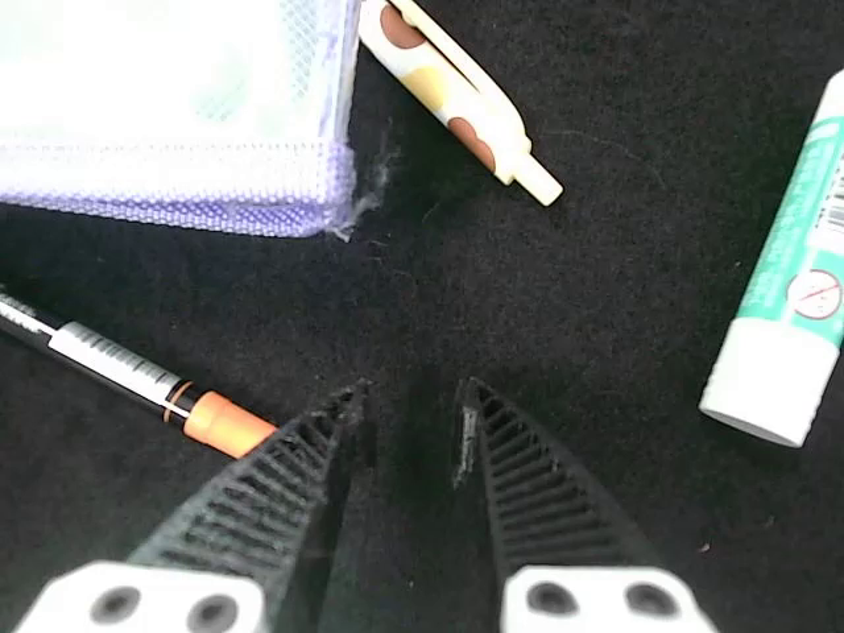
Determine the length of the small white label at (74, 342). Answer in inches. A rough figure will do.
Approximately 1 inch

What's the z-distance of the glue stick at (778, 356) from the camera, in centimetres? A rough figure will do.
Approximately 13 centimetres

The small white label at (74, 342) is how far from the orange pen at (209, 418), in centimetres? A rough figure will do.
Approximately 4 centimetres

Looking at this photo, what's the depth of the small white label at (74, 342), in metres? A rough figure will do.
Approximately 0.14 metres

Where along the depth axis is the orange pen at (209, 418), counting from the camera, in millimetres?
Approximately 132 millimetres

